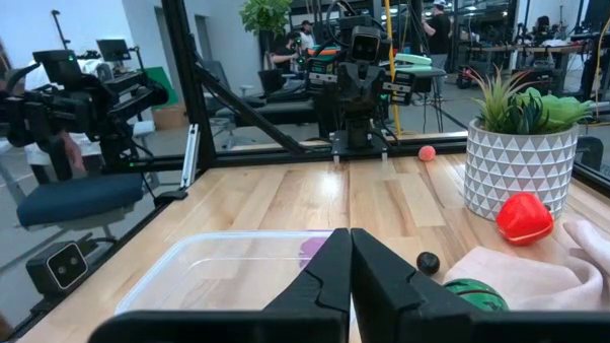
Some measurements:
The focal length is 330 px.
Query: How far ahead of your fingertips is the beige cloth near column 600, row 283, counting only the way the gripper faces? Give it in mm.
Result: 139 mm.
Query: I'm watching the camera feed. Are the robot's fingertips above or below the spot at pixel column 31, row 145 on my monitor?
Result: Below.
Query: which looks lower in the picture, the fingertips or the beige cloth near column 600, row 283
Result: The beige cloth near column 600, row 283.
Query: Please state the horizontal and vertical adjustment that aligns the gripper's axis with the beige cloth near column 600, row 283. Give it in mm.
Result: Right: 230 mm, down: 122 mm.
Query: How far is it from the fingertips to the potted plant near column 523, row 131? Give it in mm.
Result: 394 mm.
